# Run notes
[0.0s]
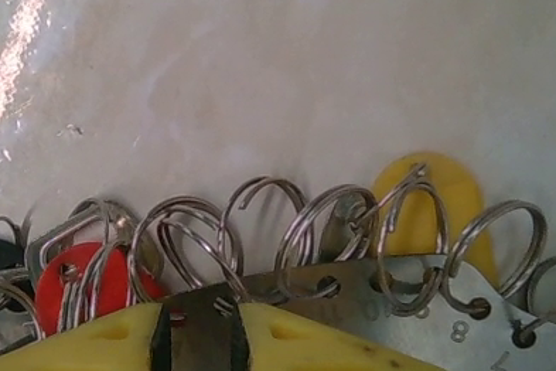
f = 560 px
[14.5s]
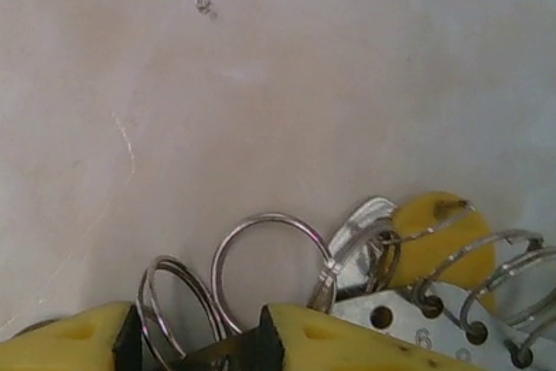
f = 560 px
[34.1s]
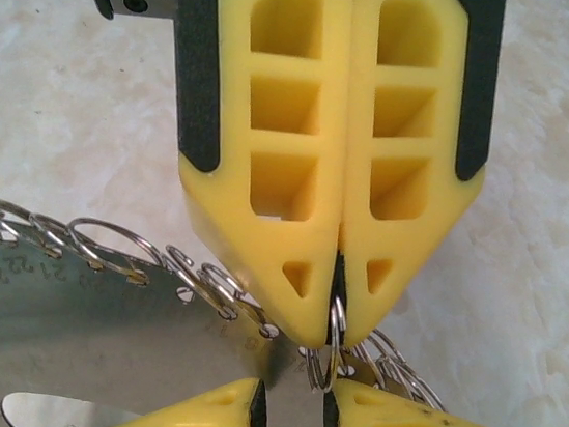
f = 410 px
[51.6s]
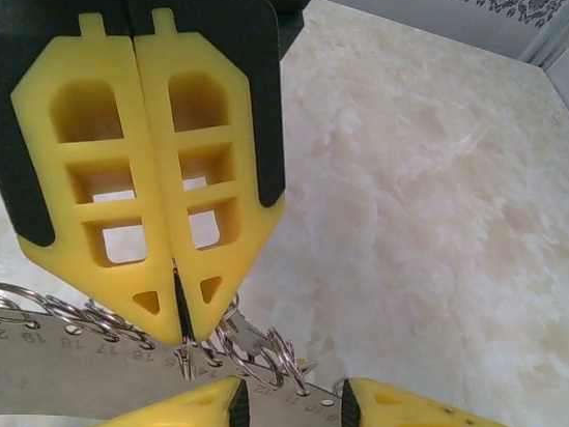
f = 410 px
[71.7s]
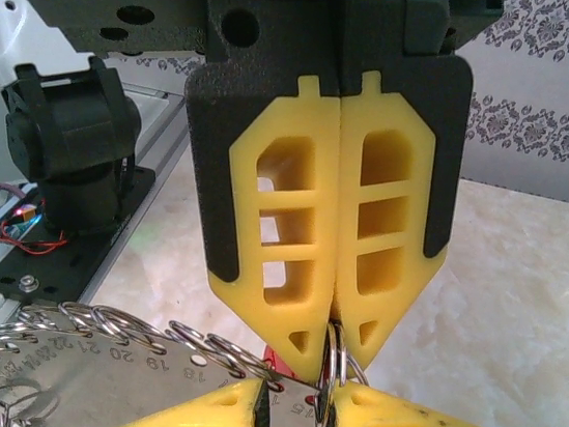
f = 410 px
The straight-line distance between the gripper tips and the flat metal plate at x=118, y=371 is 5.3 cm.
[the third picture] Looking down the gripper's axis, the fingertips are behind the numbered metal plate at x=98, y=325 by 0.9 cm.
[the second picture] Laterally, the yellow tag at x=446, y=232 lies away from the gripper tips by 4.7 cm to the right.
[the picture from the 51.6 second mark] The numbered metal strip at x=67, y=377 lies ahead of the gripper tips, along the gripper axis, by 2.6 cm.
